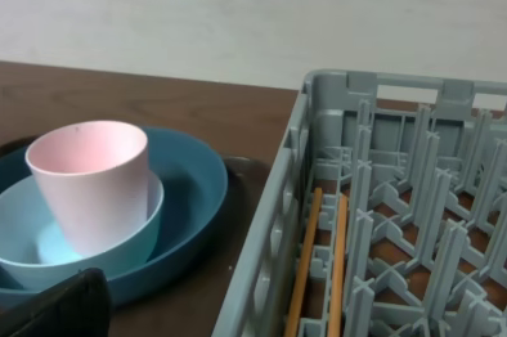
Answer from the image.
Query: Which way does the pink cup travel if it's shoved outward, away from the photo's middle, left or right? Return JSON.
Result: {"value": "left"}
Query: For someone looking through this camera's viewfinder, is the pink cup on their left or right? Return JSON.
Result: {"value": "left"}
